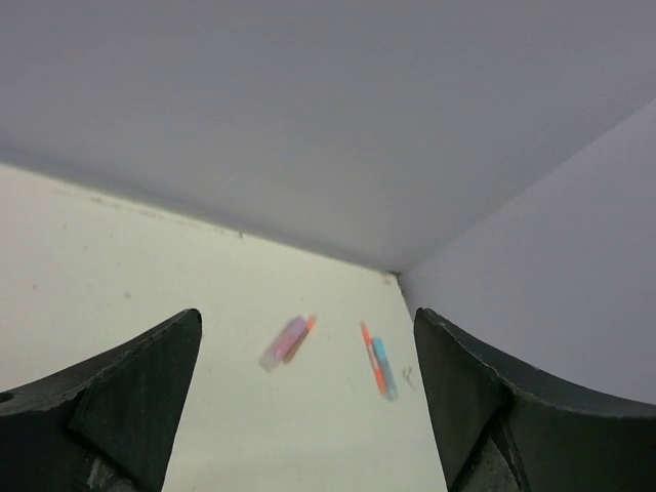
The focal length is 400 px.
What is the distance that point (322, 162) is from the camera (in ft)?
2.102

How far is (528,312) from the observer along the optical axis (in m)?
0.802

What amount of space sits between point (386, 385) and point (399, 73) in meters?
0.529

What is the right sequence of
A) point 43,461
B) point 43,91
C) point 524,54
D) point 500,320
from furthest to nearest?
point 500,320, point 524,54, point 43,91, point 43,461

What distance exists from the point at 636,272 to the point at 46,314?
87.6 centimetres

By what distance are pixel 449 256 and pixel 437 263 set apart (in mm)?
36

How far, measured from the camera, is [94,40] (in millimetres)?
413

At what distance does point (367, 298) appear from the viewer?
860mm

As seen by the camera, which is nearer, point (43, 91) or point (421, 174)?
point (43, 91)

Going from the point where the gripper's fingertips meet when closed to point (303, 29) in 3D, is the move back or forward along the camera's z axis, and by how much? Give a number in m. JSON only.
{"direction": "forward", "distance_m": 0.307}

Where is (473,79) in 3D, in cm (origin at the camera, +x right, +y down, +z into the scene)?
(20.0, -24.5, 57.3)

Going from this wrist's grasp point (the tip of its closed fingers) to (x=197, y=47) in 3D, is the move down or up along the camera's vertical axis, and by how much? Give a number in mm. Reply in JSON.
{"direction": "up", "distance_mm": 250}

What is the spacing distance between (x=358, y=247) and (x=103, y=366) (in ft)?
2.620

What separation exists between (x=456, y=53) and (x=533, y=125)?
0.803 ft

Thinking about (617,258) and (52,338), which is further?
(617,258)

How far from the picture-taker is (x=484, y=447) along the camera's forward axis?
8.7 cm

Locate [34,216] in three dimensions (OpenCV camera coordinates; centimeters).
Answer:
(-36.3, -3.9, 47.8)

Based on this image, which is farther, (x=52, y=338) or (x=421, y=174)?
(x=421, y=174)

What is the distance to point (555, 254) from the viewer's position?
2.597ft

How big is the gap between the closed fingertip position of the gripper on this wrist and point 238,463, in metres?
0.416

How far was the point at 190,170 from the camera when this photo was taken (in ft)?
1.928

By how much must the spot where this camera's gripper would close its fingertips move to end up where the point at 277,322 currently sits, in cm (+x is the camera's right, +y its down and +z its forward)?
(-8.4, 9.4, 50.0)

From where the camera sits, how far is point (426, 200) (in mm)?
797

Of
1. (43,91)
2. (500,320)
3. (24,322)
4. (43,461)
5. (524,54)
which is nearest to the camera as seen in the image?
(43,461)

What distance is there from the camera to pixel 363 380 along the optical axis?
0.707m

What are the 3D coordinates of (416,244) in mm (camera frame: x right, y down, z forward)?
(192, -11, 936)

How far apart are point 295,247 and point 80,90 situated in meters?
0.450
